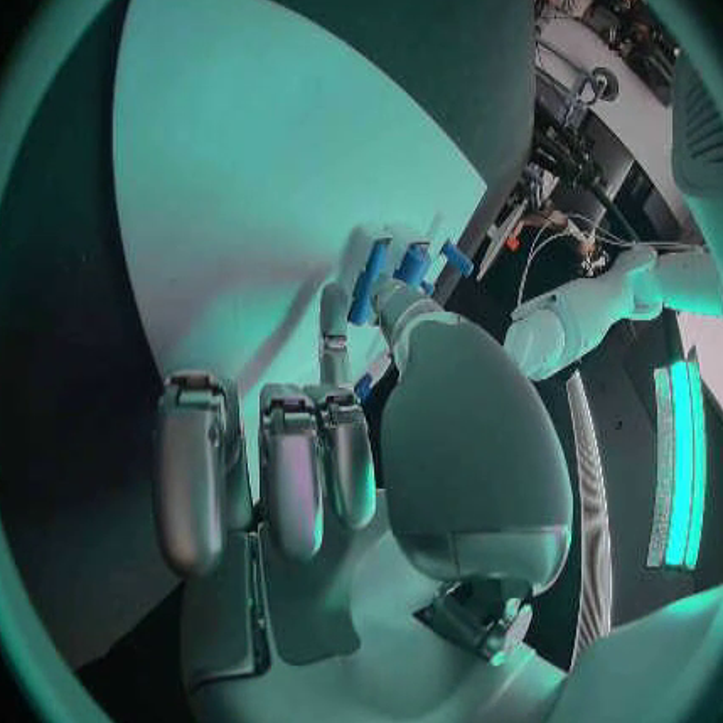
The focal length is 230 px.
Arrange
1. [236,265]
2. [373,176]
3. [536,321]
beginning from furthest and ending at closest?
[536,321]
[373,176]
[236,265]

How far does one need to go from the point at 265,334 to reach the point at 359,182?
0.263 feet

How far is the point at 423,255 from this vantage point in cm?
15.6

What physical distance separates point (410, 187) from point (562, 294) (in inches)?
14.24

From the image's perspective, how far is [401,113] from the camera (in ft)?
0.283

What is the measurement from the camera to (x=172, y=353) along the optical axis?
7.4 centimetres

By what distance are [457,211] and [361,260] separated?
0.169m

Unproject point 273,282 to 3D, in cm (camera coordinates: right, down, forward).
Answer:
(-4.1, -2.9, 10.0)

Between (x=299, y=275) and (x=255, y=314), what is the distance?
2.7 cm

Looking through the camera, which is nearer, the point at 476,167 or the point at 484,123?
the point at 484,123

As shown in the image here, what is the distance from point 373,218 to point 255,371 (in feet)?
0.336

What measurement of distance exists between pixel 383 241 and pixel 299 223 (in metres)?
0.054

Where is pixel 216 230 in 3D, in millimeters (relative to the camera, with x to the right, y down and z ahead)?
(-49, -35, 63)

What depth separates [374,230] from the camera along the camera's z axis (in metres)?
0.136

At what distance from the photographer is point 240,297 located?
0.088m

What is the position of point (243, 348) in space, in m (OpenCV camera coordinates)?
(-0.061, -0.005, 0.108)

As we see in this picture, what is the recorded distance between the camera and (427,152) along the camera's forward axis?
122 mm

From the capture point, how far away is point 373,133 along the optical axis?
0.277 ft

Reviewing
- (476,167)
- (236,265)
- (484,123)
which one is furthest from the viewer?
(476,167)

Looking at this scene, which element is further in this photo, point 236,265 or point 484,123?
point 484,123

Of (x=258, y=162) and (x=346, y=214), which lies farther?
(x=346, y=214)

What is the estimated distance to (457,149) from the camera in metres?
0.146

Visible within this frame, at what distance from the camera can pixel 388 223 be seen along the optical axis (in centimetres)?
14.3
